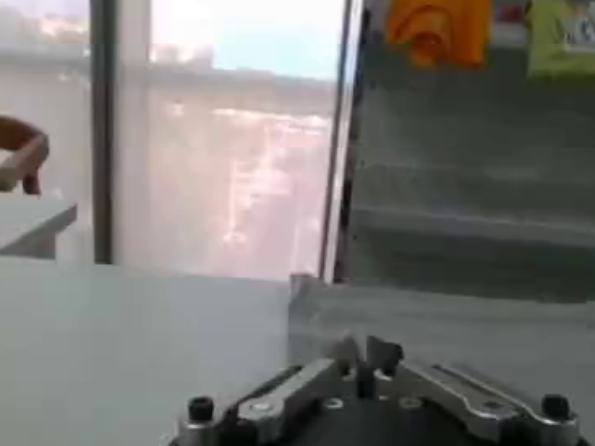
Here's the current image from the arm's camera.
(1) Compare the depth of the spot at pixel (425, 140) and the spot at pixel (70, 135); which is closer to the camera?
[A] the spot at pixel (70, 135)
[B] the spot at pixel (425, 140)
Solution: [B] the spot at pixel (425, 140)
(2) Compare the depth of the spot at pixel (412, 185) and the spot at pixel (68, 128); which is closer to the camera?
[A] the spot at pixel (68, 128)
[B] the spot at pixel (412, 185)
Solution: [B] the spot at pixel (412, 185)
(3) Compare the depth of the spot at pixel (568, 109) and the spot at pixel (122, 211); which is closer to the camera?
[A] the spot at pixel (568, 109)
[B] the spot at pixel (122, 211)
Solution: [A] the spot at pixel (568, 109)
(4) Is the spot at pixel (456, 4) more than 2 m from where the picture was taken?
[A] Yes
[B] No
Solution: [B] No
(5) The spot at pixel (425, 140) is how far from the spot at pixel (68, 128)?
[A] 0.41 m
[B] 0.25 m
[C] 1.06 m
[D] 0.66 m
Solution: [C] 1.06 m
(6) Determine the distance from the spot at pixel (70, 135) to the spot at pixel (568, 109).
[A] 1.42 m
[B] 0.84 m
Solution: [A] 1.42 m
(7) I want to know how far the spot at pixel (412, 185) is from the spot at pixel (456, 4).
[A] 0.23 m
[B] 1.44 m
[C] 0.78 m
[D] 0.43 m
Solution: [D] 0.43 m
